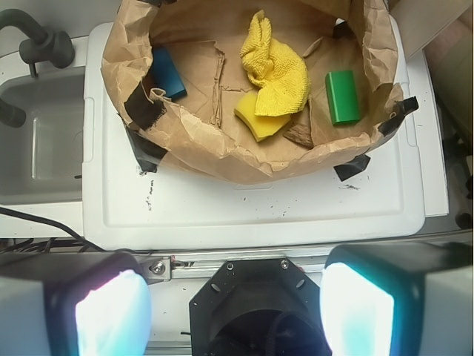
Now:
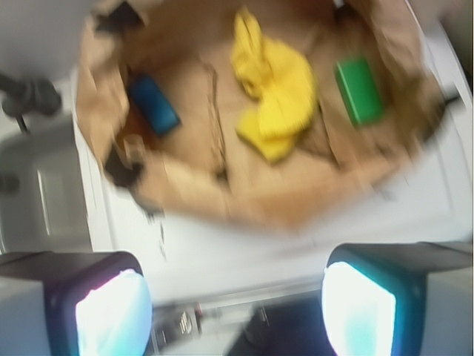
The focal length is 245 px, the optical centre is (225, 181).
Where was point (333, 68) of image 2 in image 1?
[325, 75]
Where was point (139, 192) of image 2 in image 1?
[152, 131]
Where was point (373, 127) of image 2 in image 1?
[348, 129]
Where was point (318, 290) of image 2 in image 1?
[281, 258]
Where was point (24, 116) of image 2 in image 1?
[37, 63]
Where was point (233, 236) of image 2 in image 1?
[215, 201]
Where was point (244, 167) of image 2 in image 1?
[236, 143]
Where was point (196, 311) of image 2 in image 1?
[171, 261]
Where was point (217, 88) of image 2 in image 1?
[224, 71]
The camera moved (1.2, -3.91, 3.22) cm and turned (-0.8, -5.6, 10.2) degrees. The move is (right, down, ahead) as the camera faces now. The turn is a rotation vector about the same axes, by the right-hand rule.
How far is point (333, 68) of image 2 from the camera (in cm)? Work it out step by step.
Same point in image 1: (325, 75)
Lens distortion: small
With the camera's turn undone = (325, 75) rotated by (0.8, 5.6, -10.2) degrees = (333, 47)
Disparity in y = 47 - 68 = -21 px
Pixels from centre = 47 - 181 = -134 px
Depth = (focal length × move down - pixels from centre × move ahead) / disparity = (245 × (-3.91) - (-134) × 3.22) / (-21) = (-957.95 - (-431.48)) / (-21) = -526.47 / (-21) = 25.1 cm
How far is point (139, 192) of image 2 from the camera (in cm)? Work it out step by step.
Same point in image 1: (152, 131)
Lens distortion: small
With the camera's turn undone = (152, 131) rotated by (0.8, 5.6, -10.2) degrees = (169, 140)
Disparity in y = 140 - 192 = -52 px
Pixels from centre = 140 - 181 = -41 px
Depth = (focal length × move down - pixels from centre × move ahead) / disparity = (245 × (-3.91) - (-41) × 3.22) / (-52) = (-957.95 - (-132.02)) / (-52) = -825.93 / (-52) = 15.9 cm
